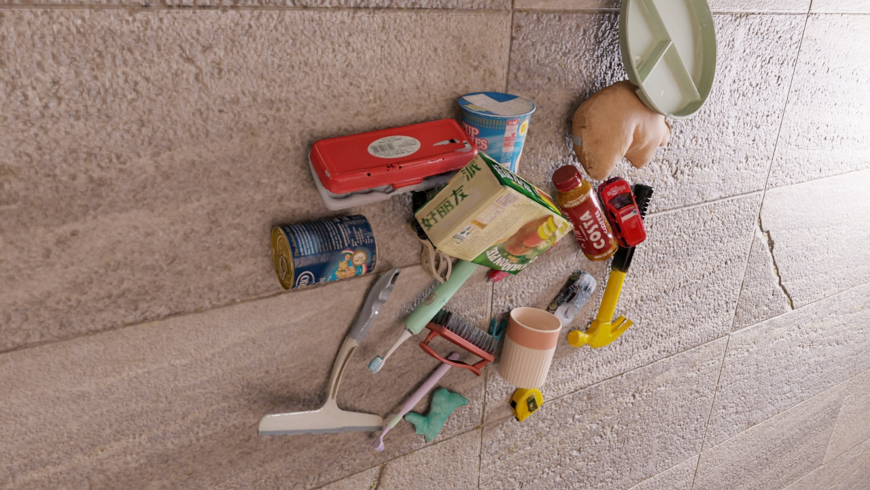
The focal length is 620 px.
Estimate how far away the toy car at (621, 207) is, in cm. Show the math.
Endpoints: (609, 178), (637, 244)
True size: about 11.6 cm
Size in the image = sqrt((637 - 609)^2 + (244 - 178)^2) = 72 px
Distance = focal length * true size / size in the image = 620 * 11.6 / 72 = 99.9 cm
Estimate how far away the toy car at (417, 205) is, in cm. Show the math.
Endpoints: (443, 184), (428, 240)
True size: about 7.5 cm
Size in the image = sqrt((443 - 428)^2 + (240 - 184)^2) = 58 px
Distance = focal length * true size / size in the image = 620 * 7.5 / 58 = 80.2 cm
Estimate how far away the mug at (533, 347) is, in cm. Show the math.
Endpoints: (538, 308), (520, 387)
True size: about 13.2 cm
Size in the image = sqrt((538 - 520)^2 + (387 - 308)^2) = 81 px
Distance = focal length * true size / size in the image = 620 * 13.2 / 81 = 101.0 cm
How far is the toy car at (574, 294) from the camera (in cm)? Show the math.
Endpoints: (589, 273), (557, 317)
True size: about 9.1 cm
Size in the image = sqrt((589 - 557)^2 + (317 - 273)^2) = 54 px
Distance = focal length * true size / size in the image = 620 * 9.1 / 54 = 104.5 cm
